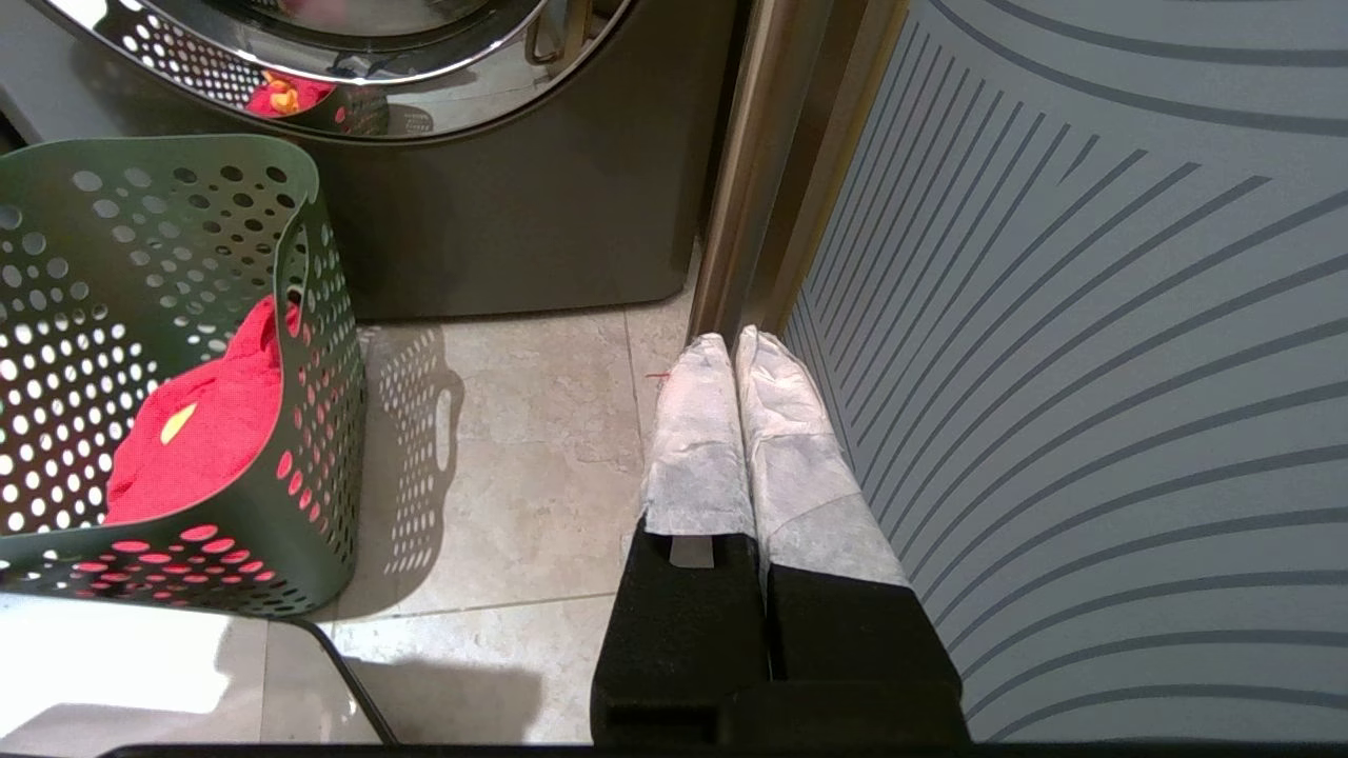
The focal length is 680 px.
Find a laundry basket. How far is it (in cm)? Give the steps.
Position in the image: (161, 230)
Edges: (182, 138), (182, 604)
Size in the image = 604 - 138 = 466 px
Physical size ~ 43.5 cm
Distance = focal length * physical size / size in the image = 680 * 43.5 / 466 = 63.5 cm
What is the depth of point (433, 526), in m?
0.772
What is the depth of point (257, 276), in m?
0.769
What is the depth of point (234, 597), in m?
0.598
